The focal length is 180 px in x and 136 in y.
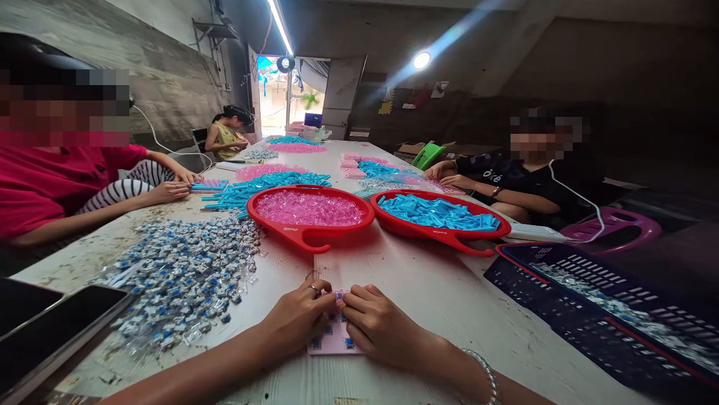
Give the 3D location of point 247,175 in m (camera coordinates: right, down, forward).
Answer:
(-0.520, -0.174, 0.722)

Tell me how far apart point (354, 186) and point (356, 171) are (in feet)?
0.640

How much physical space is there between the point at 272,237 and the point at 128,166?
31.89 inches

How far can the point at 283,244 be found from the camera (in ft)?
1.352

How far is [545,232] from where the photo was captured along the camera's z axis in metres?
0.749

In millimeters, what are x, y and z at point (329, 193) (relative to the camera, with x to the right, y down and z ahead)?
(-97, -37, 567)

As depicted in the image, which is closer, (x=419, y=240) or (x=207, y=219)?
(x=207, y=219)

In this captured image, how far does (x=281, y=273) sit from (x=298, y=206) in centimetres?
22.6

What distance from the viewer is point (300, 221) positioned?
41.5 centimetres

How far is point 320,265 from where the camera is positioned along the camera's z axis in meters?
0.388

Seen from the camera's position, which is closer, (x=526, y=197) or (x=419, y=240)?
(x=419, y=240)

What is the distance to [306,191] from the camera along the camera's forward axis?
54.3 cm

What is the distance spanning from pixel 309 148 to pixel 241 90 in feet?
7.669

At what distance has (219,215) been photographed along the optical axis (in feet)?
1.437

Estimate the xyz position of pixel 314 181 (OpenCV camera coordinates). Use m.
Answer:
(-0.195, -0.124, 0.767)

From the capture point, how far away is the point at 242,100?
2367mm

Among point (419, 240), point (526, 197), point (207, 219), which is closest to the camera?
point (207, 219)

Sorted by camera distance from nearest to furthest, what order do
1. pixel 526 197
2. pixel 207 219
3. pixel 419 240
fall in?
pixel 207 219 < pixel 419 240 < pixel 526 197

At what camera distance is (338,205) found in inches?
21.15

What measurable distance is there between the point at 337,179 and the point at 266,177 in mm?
381

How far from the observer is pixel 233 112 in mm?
1259

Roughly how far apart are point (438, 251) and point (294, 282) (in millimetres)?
393
